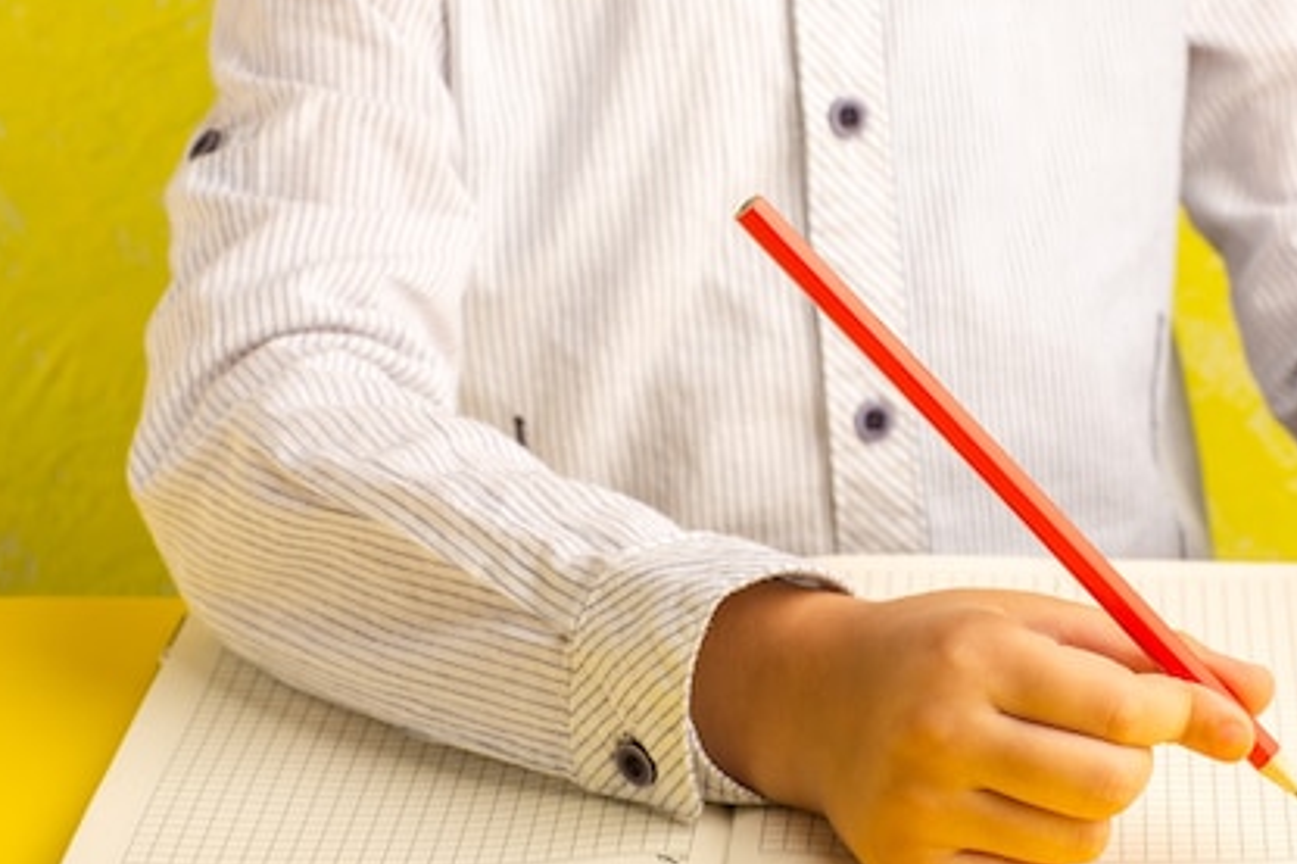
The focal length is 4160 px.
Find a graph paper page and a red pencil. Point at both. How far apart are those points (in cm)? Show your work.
Graph paper page: pixel (341, 803), depth ~ 89.1 cm
Red pencil: pixel (999, 466), depth ~ 85.4 cm
Difference across the image ~ 15.7 cm
Depth difference = 89.1 - 85.4 = 3.7 cm
Straight-line distance = sqrt(difference across the image**2 + depth difference**2) = sqrt(15.7**2 + 3.7**2) = 16.1 cm
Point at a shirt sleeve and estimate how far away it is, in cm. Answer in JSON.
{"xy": [366, 375], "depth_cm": 99.1}
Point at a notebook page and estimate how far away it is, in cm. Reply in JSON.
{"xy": [1189, 784], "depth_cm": 88.5}
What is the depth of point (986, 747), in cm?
83.5
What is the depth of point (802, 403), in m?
1.112
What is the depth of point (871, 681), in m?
0.857
